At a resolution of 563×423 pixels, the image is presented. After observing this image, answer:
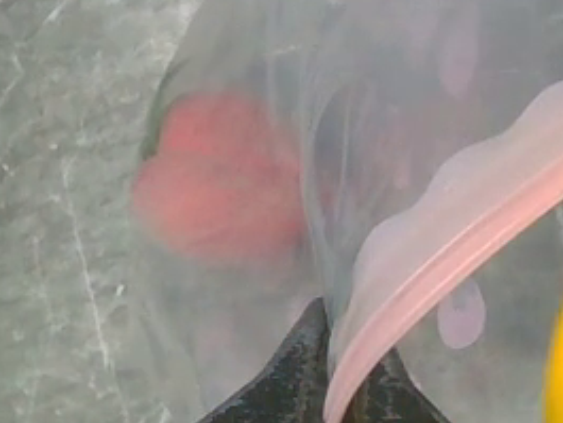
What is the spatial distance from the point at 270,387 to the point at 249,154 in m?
0.32

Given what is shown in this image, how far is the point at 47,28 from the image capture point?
0.45 metres

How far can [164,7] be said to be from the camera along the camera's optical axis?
43.7cm

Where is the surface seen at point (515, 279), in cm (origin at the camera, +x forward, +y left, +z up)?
(38.0, -10.0, -2.9)

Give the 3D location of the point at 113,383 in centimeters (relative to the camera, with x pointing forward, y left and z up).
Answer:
(43.1, 7.5, -7.9)

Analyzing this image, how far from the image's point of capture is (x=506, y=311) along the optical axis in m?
0.38

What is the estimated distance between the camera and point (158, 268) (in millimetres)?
428

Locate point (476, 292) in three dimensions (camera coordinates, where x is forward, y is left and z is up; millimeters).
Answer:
(385, -84, -34)

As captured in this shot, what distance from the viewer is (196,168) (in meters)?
0.42

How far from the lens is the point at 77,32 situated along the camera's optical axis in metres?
0.45

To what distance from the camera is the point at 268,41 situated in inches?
16.47

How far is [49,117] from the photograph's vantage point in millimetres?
450

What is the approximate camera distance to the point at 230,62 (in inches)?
16.68
